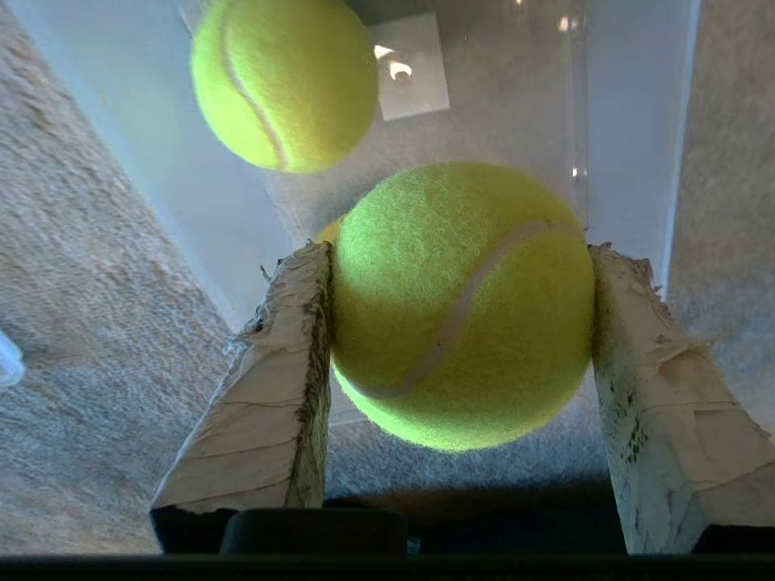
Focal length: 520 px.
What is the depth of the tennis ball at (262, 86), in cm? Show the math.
Actual size ≈ 6.1 cm
Endpoints: (194, 86), (376, 86)
Size in pixels = 376 - 194 = 182 px
Depth = focal length * actual size / size in pixels = 520 * 6.1 / 182 = 17.4 cm
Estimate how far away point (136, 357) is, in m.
0.332
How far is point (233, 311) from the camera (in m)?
0.304
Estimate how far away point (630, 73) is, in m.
0.224
